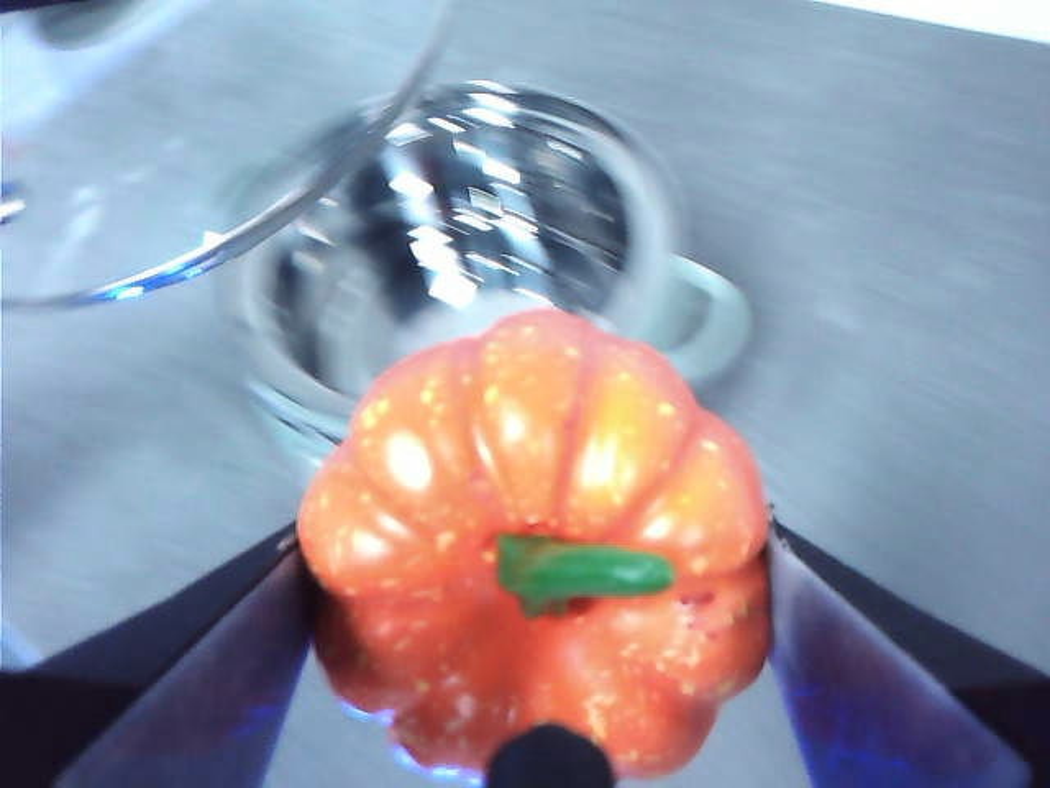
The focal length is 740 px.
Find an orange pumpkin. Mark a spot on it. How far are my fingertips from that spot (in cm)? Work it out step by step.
Where the fingertips would meet: pixel (537, 534), depth ≈ 13.4 cm
Orange pumpkin: pixel (535, 558), depth ≈ 10.9 cm
Ahead = object depth - fingertip depth = 10.9 - 13.4 = -2.5 cm
Right of the fingertips ≈ 0.0 cm
Down from the fingertips ≈ -0.1 cm
Distance = √(ahead² + right² + down²) = √((-2.5)² + 0.0² + (-0.1)²) = 2.5 cm
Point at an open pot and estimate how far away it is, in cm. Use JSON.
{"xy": [474, 212], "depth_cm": 48.6}
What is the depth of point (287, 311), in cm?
42.3
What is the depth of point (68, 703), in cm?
7.3
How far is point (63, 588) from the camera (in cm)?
45.1
